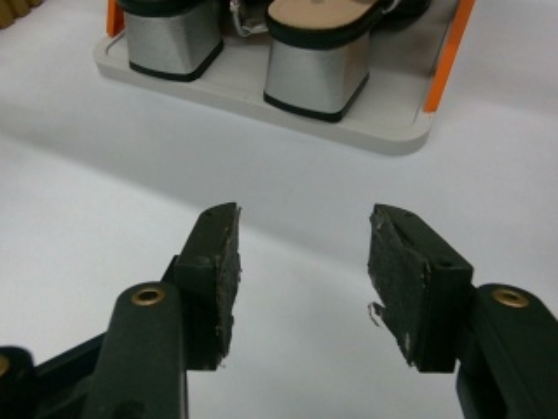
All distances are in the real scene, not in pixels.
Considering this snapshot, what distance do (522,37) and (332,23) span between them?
0.608ft

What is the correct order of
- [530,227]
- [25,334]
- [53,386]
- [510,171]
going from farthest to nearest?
[510,171] > [530,227] > [25,334] > [53,386]

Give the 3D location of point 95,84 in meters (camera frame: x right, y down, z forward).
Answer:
(-0.131, -0.089, 0.266)

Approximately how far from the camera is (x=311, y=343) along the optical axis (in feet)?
0.519

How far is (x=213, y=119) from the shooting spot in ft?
0.785

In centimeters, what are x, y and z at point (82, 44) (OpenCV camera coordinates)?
(-15.6, -13.2, 29.7)

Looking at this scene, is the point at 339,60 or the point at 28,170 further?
the point at 28,170

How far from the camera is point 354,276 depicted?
175 mm

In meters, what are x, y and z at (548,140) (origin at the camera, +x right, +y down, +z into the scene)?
(0.155, -0.040, 0.219)

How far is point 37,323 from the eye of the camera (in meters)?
0.166

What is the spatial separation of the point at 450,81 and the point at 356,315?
0.176m

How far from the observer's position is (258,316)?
16.5 centimetres

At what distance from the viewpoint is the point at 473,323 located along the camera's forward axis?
6.9 cm

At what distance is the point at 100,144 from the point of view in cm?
23.1

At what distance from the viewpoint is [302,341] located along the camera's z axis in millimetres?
159

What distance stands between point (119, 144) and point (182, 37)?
7.5 cm

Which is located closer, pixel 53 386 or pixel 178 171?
pixel 53 386

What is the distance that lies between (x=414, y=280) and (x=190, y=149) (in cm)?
17.6

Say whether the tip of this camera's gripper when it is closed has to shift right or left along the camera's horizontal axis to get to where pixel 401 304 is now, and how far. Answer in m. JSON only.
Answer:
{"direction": "right", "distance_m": 0.020}

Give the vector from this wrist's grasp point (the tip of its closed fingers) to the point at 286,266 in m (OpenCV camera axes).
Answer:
(-0.003, 0.020, 0.066)

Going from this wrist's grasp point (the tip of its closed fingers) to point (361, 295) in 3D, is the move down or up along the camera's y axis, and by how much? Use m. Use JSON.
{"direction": "down", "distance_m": 0.032}

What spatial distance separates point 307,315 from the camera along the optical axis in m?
0.165

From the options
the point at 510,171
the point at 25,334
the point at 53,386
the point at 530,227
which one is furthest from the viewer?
the point at 510,171

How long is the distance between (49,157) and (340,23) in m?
0.183

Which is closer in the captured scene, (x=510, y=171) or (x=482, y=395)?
(x=482, y=395)

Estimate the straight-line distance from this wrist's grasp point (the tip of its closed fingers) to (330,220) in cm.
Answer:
8.2

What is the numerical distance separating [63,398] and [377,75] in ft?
0.787
